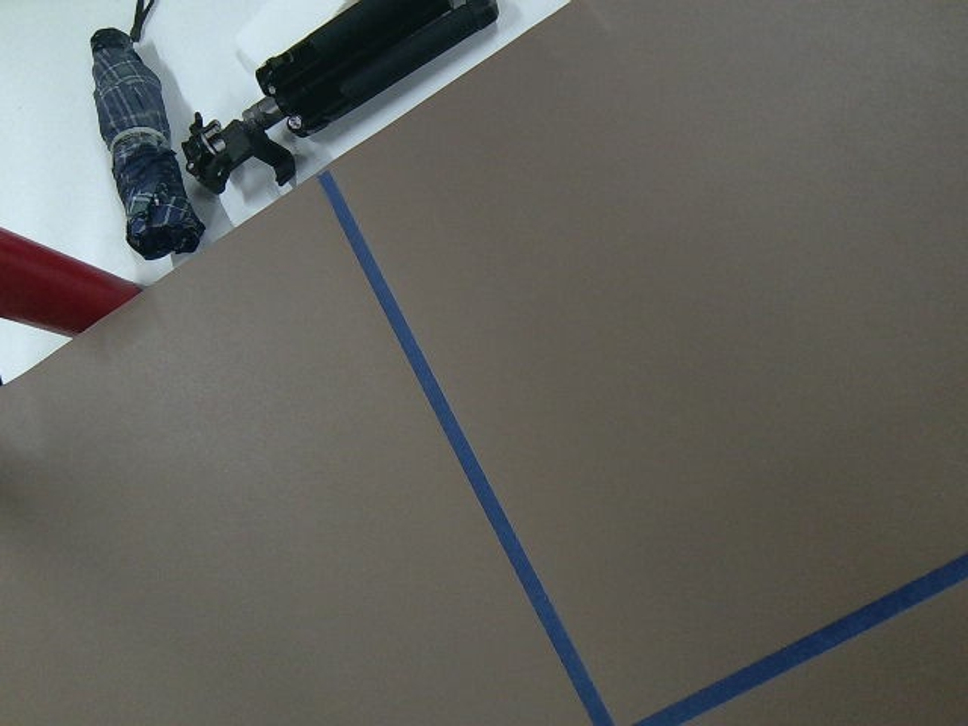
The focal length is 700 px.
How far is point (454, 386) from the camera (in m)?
0.436
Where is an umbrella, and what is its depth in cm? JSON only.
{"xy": [162, 223], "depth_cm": 58.5}
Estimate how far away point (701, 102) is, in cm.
42.6
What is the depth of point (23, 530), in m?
0.507
